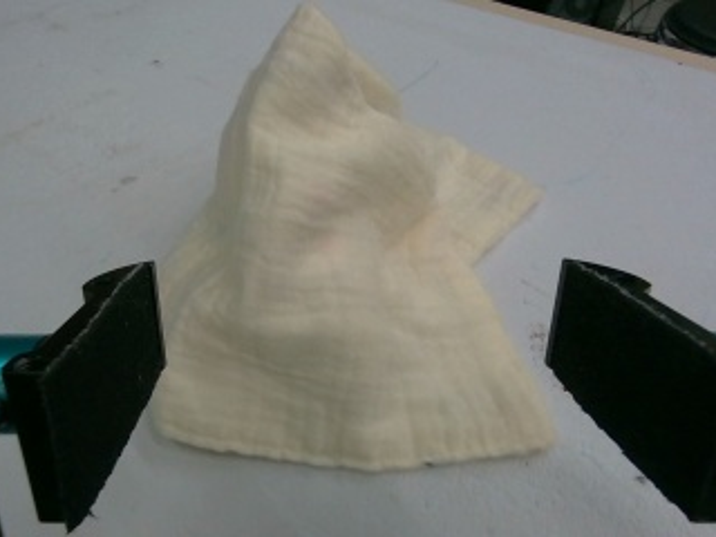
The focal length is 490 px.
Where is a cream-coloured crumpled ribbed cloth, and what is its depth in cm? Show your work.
Location: (345, 300)
Edge pixels: (351, 465), (370, 67)
Size in the image = sqrt((370 - 351)^2 + (465 - 67)^2) = 398 px
True size: about 14.3 cm
Distance = focal length * true size / size in the image = 490 * 14.3 / 398 = 17.6 cm
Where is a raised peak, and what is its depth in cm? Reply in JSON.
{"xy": [312, 43], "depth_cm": 16.2}
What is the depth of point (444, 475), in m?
0.156
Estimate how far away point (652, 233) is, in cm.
22.9
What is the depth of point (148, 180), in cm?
26.6
